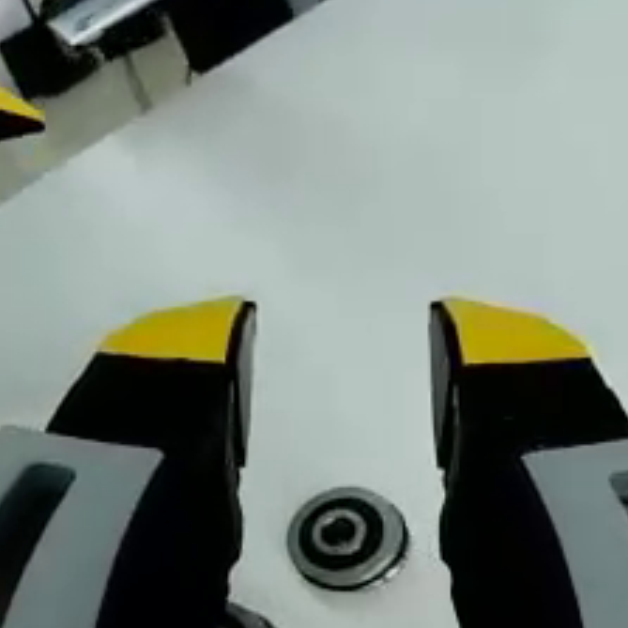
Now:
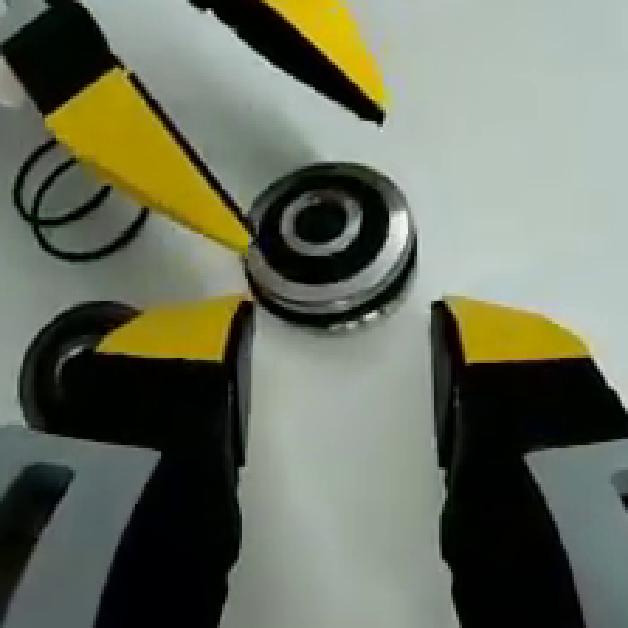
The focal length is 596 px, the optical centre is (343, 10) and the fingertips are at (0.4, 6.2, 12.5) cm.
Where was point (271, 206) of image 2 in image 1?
[304, 522]
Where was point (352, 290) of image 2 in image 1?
[364, 570]
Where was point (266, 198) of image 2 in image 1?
[300, 516]
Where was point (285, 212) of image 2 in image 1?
[314, 526]
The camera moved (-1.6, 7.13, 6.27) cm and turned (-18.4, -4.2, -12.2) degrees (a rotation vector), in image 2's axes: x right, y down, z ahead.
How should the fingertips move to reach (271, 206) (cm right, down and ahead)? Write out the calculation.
In image 1: (304, 522)
Lens distortion: too large to triangulate
Depth by eye ≈ 14.0 cm
Right of the camera ≈ -1.8 cm
Down from the camera ≈ 4.8 cm
Offset = (right, down, depth) − fingertips = (-1.8, 4.8, 14.0) − (0.4, 6.2, 12.5) = (-2.2, -1.4, 1.5) cm
Would the fingertips close on that exact spot? maybe
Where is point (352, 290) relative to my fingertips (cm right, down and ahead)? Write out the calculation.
In image 1: (364, 570)
Lens distortion: too large to triangulate
Depth by eye ≈ 11.9 cm
Right of the camera ≈ 0.2 cm
Down from the camera ≈ 6.1 cm
Offset = (right, down, depth) − fingertips = (0.2, 6.1, 11.9) − (0.4, 6.2, 12.5) = (-0.2, -0.1, -0.6) cm
Would the fingertips close on that exact spot? yes
